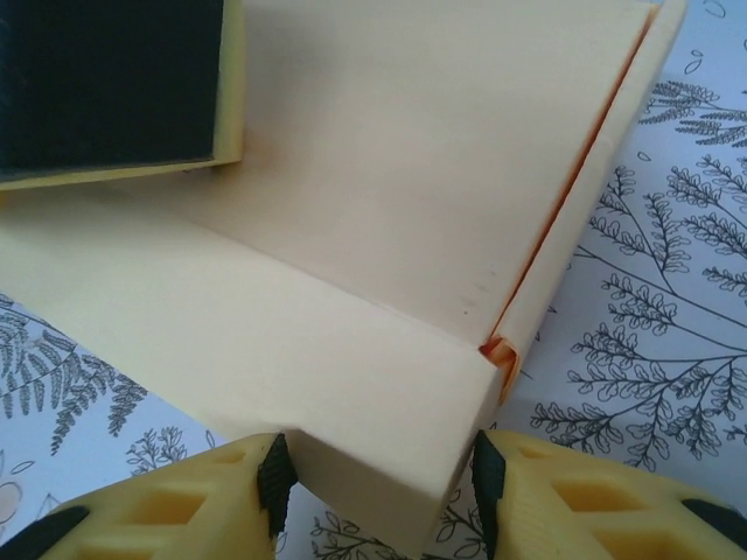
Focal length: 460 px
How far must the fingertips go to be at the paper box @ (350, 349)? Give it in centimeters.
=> ~2.2 centimeters.
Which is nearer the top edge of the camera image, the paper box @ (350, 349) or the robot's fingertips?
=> The paper box @ (350, 349).
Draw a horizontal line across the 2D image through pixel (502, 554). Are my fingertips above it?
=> Yes.
